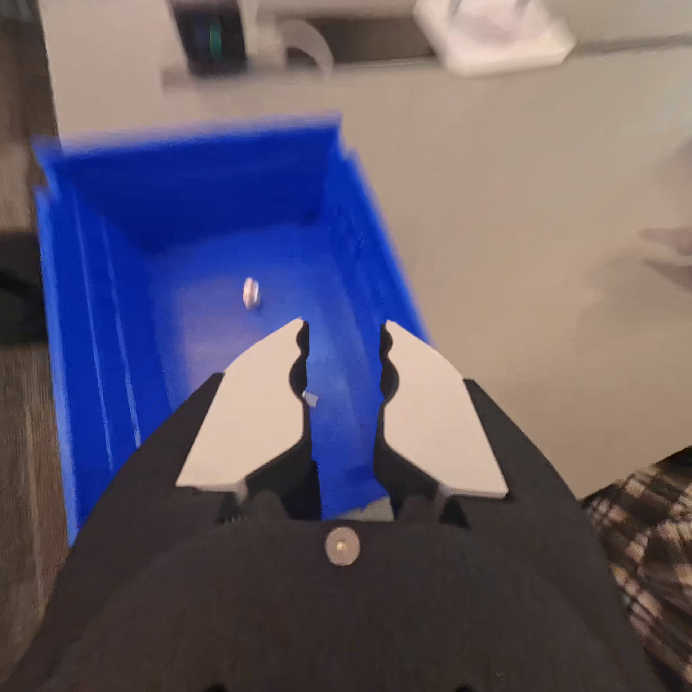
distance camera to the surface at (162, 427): 0.07 m.
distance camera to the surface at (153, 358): 0.25 m.
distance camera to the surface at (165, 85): 0.34 m.
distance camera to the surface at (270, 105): 0.36 m.
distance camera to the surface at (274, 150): 0.24 m.
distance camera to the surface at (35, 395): 0.89 m.
